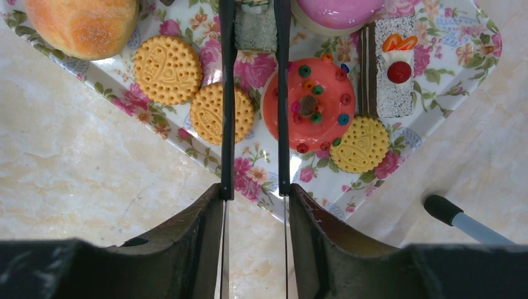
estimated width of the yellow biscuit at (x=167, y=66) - 5 cm
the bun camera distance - 16 cm
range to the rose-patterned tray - 20 cm
